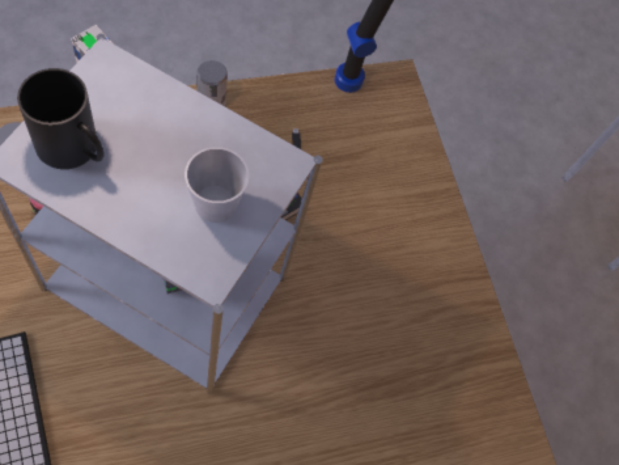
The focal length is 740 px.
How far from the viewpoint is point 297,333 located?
4.909 ft

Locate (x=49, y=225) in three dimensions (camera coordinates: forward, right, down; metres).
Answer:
(1.252, -0.446, -0.011)

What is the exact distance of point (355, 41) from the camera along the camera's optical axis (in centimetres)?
162.1

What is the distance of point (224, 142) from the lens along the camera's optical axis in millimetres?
1097

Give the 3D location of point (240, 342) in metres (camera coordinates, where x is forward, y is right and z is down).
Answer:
(1.459, -0.137, 0.218)

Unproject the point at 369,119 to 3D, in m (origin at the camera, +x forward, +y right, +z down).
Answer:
(1.743, 0.141, -0.264)

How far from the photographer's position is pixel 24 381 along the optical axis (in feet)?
4.46

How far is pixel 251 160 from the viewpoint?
1090 mm

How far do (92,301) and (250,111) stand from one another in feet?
1.87

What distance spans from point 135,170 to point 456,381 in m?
0.81

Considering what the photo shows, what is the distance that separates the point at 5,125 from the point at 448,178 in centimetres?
98.1

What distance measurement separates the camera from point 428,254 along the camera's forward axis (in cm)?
161.5

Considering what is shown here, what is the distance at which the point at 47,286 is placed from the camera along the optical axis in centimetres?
145.0

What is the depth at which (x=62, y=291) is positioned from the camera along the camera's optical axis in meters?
1.45

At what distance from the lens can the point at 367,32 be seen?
159.6 cm
